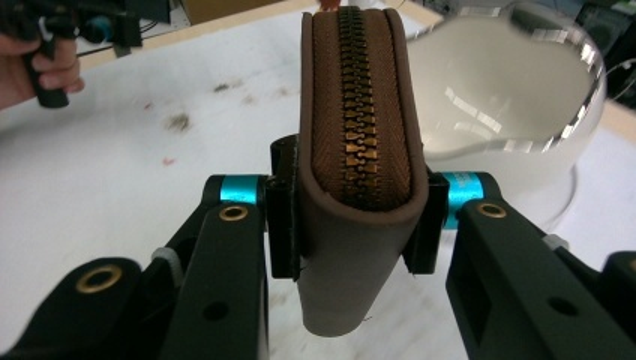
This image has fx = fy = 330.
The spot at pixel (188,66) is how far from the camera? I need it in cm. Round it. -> Maybe 40 cm.
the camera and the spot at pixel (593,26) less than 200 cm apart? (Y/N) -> Y.
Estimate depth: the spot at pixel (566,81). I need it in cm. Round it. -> 19 cm, roughly.
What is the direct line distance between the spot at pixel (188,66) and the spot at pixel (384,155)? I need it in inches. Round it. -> ~15 in
